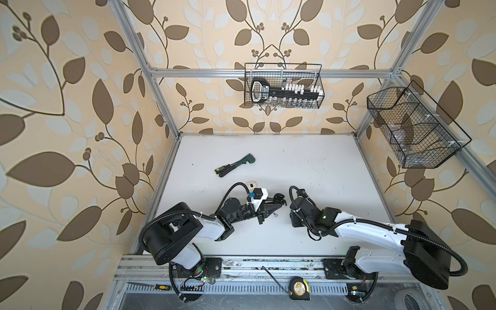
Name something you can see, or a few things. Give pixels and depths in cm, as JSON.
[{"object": "green black rivet tool", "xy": [249, 159], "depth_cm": 108.6}]
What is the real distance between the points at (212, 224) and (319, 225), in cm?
33.5
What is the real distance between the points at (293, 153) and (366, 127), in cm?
50.2
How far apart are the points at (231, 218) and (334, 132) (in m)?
0.925
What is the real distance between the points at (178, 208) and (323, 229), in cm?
43.4
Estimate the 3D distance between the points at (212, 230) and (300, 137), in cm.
83.6
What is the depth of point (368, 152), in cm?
118.0
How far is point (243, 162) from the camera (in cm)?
107.7
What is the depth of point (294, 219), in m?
0.756
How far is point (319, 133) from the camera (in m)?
1.266
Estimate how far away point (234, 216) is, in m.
0.659
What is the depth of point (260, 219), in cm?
69.0
